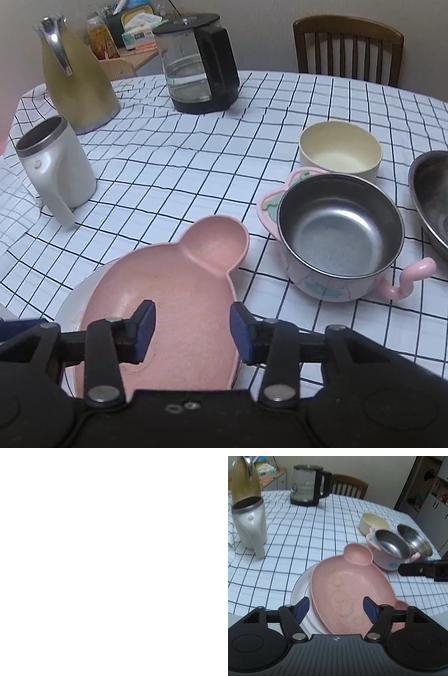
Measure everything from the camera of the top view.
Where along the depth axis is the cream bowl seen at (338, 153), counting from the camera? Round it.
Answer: 0.41 m
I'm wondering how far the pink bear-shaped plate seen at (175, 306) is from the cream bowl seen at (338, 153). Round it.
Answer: 0.31 m
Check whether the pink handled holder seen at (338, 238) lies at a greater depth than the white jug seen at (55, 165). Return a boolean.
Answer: false
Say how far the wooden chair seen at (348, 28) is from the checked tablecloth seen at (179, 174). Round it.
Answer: 1.01 m
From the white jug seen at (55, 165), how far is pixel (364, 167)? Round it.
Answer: 0.43 m
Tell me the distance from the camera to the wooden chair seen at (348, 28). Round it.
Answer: 0.91 m
